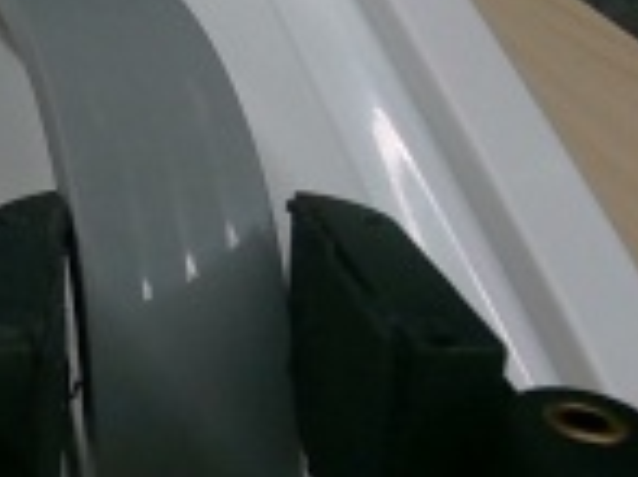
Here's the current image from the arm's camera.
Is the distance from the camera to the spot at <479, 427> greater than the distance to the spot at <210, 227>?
No

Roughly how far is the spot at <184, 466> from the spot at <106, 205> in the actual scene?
Somewhere around 3.1 centimetres.

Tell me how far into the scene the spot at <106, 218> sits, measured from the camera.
10.7 centimetres, roughly.

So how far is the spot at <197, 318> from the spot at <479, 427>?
Just about 3.6 centimetres.

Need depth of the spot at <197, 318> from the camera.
It's roughly 10.4 centimetres from the lens.

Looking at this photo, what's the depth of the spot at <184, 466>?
It's 10.0 centimetres away.

